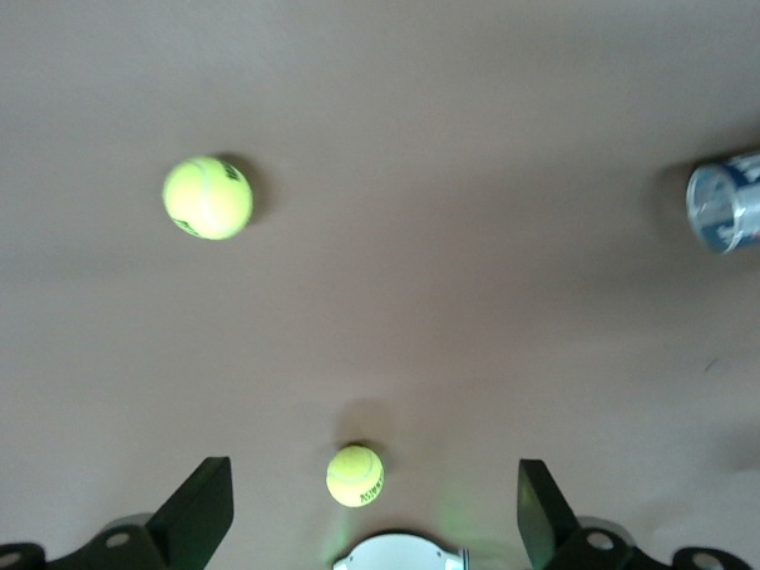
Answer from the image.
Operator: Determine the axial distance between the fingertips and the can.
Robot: Around 234 mm
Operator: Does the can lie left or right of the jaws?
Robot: Right
